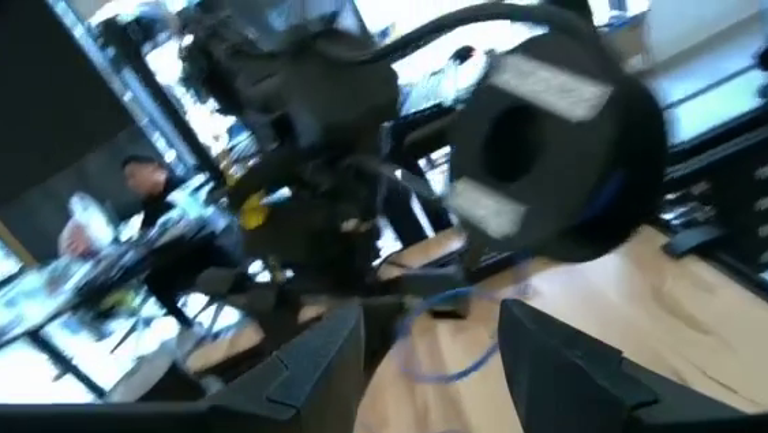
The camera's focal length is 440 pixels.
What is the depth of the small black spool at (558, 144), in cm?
13.6
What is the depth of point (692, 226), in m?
0.497
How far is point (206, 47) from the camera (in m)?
0.428
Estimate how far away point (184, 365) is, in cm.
57.4
